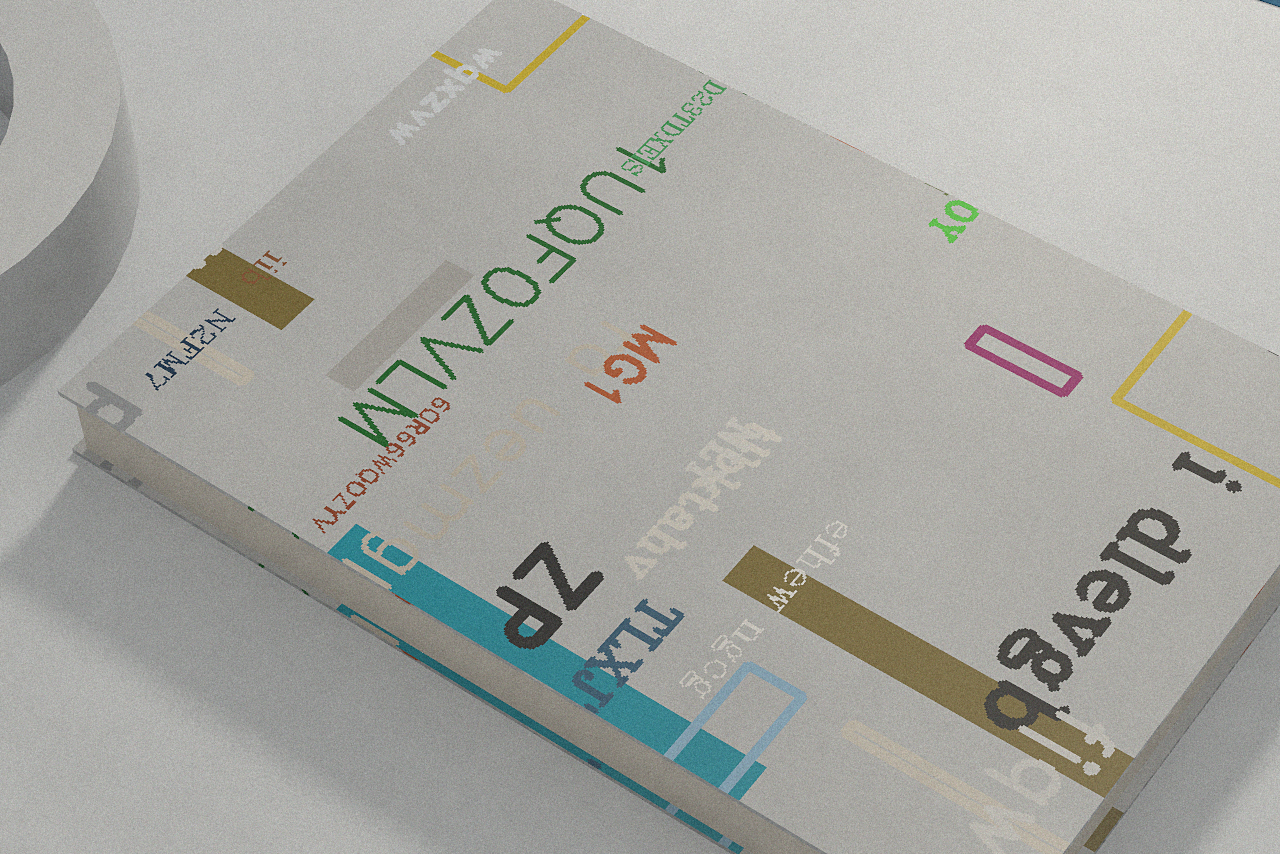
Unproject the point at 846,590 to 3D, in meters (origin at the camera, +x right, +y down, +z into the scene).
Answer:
(0.032, 0.025, 0.475)

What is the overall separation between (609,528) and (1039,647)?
2.76 inches

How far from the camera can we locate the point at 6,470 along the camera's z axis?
1.688 ft

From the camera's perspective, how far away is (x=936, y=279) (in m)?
0.517

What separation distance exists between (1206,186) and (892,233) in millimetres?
66

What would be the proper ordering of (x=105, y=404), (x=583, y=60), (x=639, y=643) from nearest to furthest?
1. (x=639, y=643)
2. (x=105, y=404)
3. (x=583, y=60)

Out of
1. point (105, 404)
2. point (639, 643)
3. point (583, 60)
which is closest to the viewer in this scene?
point (639, 643)

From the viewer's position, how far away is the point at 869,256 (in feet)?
1.709

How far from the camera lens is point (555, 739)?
476 mm

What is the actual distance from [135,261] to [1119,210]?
176 mm

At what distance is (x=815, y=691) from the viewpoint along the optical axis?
463 millimetres

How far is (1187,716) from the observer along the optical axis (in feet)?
1.565

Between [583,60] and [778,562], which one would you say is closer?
[778,562]

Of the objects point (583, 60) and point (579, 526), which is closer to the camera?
point (579, 526)

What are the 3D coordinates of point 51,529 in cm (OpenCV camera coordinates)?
(-9.7, 1.7, 50.6)

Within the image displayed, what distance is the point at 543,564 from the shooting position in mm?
480

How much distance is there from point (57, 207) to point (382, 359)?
0.207ft

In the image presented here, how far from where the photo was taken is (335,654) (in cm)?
48.9

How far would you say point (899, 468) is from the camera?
1.611 ft

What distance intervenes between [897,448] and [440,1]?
0.491 feet

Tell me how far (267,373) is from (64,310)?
0.046 metres

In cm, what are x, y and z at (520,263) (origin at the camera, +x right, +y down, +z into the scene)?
(-2.0, -2.8, 52.1)
